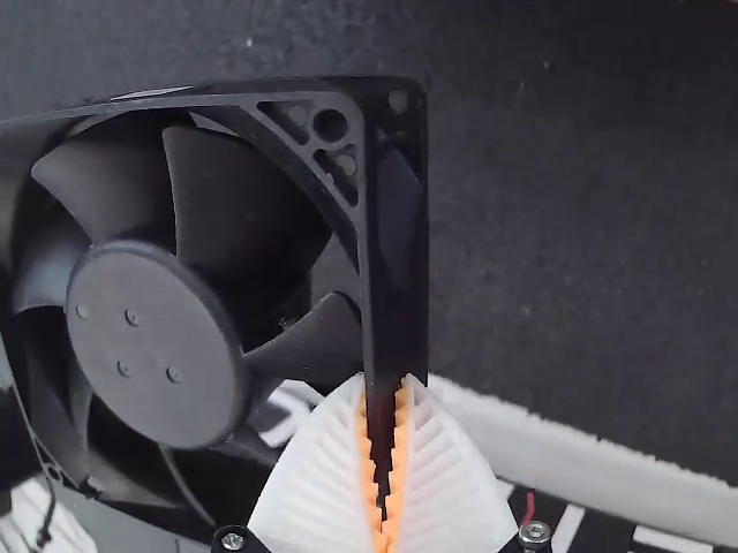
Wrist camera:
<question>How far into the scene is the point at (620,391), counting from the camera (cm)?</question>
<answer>approximately 22.5 centimetres</answer>
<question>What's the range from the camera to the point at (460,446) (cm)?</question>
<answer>approximately 12.2 centimetres</answer>
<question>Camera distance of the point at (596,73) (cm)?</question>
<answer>approximately 19.7 centimetres</answer>
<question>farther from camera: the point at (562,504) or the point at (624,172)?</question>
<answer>the point at (562,504)</answer>
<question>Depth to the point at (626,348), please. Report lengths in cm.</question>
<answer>approximately 22.0 centimetres</answer>
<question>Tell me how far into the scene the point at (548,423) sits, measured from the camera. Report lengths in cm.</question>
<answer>approximately 24.6 centimetres</answer>
